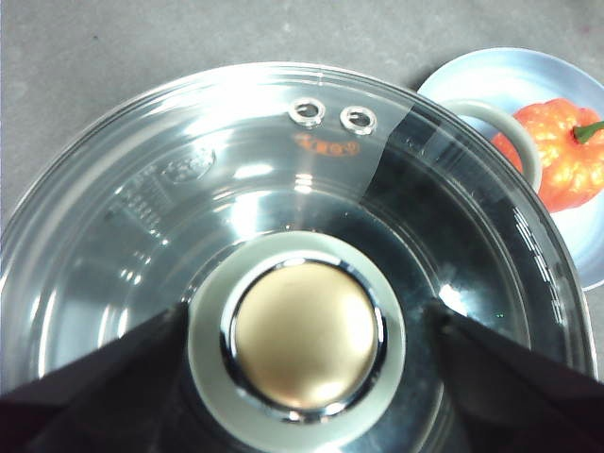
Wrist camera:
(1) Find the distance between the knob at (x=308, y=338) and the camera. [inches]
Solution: Somewhere near 4.6 inches.
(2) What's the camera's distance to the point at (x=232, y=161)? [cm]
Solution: Its depth is about 20.4 centimeters.
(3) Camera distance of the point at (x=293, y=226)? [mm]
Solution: 211 millimeters.
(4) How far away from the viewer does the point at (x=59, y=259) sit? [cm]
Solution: The depth is 18.8 centimeters.
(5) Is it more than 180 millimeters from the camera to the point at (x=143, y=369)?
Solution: No
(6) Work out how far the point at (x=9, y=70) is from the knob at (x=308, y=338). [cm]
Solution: About 36.3 centimeters.
